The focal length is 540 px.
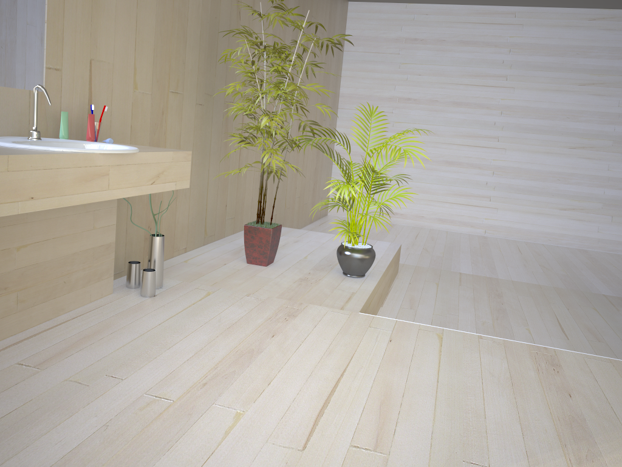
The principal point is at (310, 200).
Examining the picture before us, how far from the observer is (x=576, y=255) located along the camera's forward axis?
6501 mm

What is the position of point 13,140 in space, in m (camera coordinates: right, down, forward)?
(-1.11, -0.23, 2.00)

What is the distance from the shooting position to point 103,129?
2751 mm

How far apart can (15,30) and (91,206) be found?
0.81 metres

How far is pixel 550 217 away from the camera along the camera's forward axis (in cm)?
707

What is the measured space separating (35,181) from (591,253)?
264 inches

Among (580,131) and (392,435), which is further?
(580,131)

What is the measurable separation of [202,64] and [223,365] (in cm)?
228

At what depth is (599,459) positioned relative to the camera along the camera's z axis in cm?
167

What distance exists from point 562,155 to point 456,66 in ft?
5.92

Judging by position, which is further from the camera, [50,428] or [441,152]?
[441,152]

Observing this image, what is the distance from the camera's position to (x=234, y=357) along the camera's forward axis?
7.07 ft

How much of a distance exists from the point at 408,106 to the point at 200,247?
439cm

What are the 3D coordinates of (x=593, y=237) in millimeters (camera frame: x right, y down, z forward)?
(3655, 468, 6951)

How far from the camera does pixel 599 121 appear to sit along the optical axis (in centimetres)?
680

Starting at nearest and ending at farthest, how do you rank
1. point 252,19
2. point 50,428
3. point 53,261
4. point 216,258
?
1. point 50,428
2. point 53,261
3. point 216,258
4. point 252,19

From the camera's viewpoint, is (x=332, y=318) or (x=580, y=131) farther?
(x=580, y=131)

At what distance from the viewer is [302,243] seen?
4447 mm

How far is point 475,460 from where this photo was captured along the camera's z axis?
5.26 feet

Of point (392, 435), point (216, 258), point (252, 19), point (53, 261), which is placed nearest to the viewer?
point (392, 435)

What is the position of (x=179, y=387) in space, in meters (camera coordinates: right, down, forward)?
(-0.46, 0.65, 1.87)

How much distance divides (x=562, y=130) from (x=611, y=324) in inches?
144

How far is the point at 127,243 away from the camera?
308cm
